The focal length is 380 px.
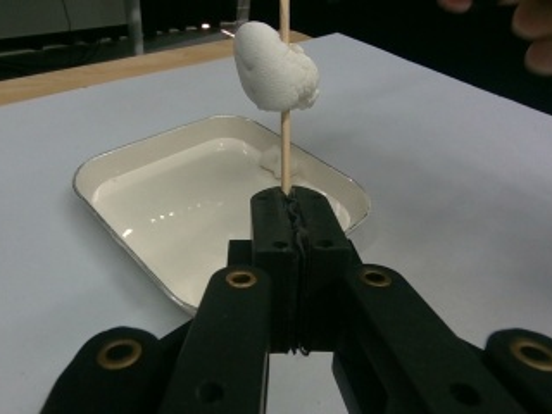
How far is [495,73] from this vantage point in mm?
785

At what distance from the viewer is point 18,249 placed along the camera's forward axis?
0.656 feet

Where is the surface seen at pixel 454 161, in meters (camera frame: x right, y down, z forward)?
(0.157, -0.040, 0.342)

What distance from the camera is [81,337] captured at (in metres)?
0.169

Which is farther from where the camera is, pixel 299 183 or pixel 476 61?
pixel 476 61

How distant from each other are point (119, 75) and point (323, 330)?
0.431 meters

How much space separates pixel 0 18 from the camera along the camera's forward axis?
1329 mm

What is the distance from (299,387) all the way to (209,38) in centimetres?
238.2

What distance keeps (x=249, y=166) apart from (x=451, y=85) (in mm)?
329

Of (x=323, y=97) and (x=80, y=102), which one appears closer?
(x=80, y=102)

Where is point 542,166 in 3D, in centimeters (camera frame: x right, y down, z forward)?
(24.2, -3.7, 35.7)

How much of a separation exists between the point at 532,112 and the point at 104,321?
0.493 m

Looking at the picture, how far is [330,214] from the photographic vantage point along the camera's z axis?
9.4cm

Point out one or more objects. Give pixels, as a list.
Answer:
- wooden skewer (285,150)

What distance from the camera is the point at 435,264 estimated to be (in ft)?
0.793

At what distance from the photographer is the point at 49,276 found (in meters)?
0.190

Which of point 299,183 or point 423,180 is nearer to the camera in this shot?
point 299,183

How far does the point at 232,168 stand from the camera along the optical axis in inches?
11.15
